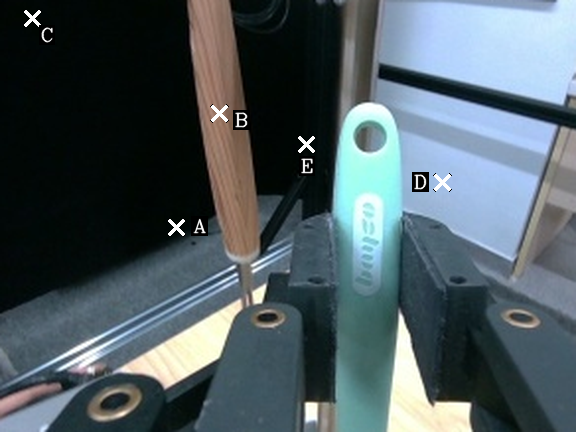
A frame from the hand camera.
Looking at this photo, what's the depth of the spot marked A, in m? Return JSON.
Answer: {"estimate_m": 1.64}
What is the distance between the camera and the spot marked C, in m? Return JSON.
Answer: {"estimate_m": 1.05}
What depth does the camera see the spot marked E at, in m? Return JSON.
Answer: {"estimate_m": 1.62}
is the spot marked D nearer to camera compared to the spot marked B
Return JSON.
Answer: {"estimate": false}
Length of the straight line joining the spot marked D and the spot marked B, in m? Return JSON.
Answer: {"estimate_m": 1.56}
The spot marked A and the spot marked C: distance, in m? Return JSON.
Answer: {"estimate_m": 0.79}
